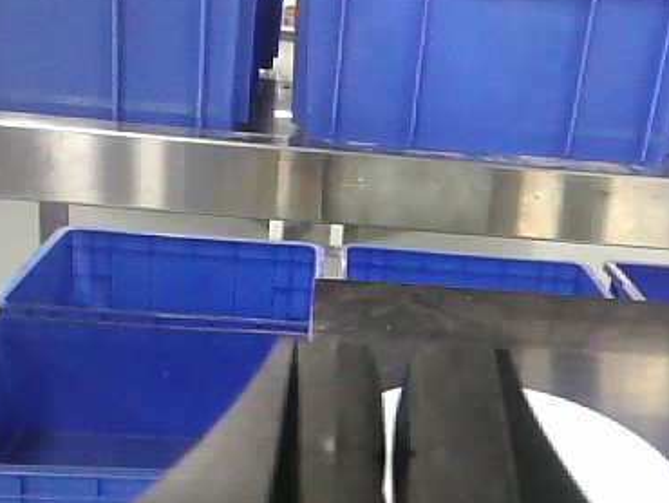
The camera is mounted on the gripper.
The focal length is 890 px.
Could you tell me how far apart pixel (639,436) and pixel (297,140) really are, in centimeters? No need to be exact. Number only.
34

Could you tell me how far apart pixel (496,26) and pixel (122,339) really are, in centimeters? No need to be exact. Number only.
70

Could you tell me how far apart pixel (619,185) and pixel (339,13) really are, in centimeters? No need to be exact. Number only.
26

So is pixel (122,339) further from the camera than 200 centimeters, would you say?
no

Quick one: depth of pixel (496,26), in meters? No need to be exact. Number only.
0.70

